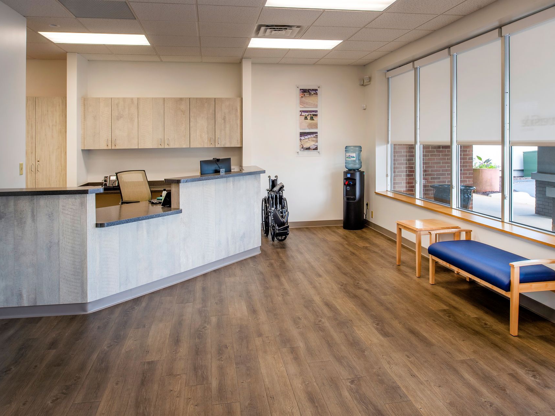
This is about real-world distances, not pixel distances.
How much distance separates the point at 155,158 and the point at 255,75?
7.07 ft

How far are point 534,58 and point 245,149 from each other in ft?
14.4

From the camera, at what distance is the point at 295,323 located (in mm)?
3637

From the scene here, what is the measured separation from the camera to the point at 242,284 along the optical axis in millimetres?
4713

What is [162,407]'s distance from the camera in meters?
2.44

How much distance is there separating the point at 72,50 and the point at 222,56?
2.12 meters

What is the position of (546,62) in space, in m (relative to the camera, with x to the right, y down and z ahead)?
(2.33, -1.26, 3.91)

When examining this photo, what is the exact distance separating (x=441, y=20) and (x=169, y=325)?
425 cm

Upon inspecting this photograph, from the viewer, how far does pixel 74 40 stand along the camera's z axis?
19.7 feet

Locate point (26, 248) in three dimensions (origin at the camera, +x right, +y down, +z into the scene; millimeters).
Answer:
(-2028, 331, 3716)

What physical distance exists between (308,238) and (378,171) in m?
1.67

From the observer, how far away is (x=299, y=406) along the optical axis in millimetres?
2438

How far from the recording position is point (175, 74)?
7.43 meters

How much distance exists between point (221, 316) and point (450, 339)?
5.92ft

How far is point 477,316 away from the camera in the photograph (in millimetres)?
3705

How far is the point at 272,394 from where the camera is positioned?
2.57m

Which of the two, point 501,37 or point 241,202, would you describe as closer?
point 501,37

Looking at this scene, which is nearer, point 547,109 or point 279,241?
point 547,109

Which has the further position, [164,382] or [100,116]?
[100,116]

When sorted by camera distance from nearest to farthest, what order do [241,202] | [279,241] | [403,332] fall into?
[403,332]
[241,202]
[279,241]

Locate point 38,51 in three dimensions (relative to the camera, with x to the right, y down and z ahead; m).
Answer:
(-3.39, -2.22, 6.52)

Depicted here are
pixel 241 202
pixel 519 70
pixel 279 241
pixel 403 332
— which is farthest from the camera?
pixel 279 241

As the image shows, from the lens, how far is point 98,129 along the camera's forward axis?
6.97m
